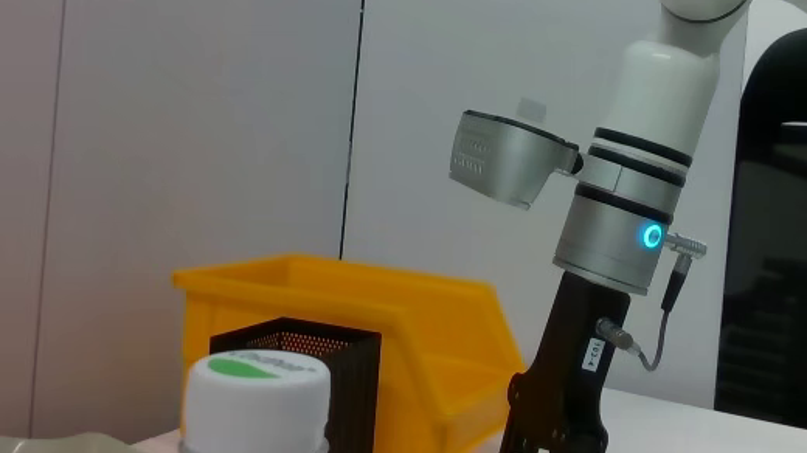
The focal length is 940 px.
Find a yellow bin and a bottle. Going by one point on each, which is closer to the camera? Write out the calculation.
Yellow bin: at (450, 360), depth ≈ 70.5 cm
Bottle: at (256, 404), depth ≈ 20.4 cm
Depths: 20.4 < 70.5
Answer: bottle
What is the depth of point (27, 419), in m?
0.634
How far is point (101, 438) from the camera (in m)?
0.493
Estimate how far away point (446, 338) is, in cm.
70.7
